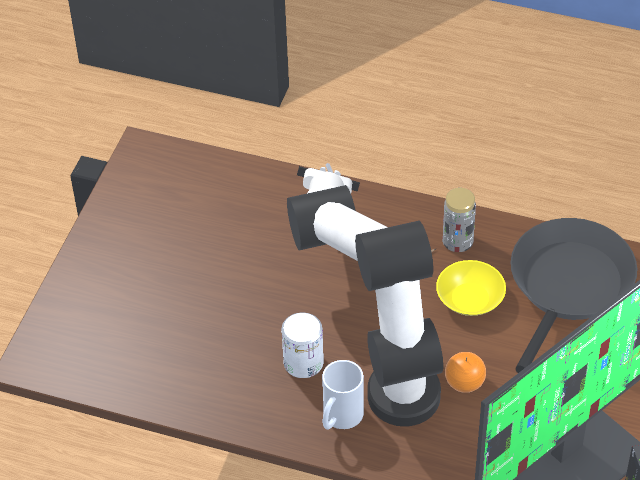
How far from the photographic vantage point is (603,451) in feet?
10.30

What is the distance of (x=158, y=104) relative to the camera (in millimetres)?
4926

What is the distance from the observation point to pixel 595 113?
191.62 inches

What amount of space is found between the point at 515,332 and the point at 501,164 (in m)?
1.48

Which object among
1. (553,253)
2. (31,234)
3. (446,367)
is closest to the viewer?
(446,367)

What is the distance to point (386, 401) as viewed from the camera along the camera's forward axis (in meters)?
3.19

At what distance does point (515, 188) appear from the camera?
4.70 meters

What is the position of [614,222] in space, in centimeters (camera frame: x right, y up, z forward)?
(76.7, 4.6, 461.2)

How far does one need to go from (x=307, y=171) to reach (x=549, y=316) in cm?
54.3

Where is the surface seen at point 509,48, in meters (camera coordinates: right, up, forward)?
(0.539, 0.545, 5.040)

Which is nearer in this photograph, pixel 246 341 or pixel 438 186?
pixel 246 341

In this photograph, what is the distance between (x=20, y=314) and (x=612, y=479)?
187.0cm

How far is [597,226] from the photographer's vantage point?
343.7 centimetres

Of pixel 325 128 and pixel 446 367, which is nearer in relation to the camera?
pixel 446 367

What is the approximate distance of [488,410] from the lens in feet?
8.99

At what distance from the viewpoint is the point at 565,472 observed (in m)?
3.11

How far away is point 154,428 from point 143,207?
525 mm
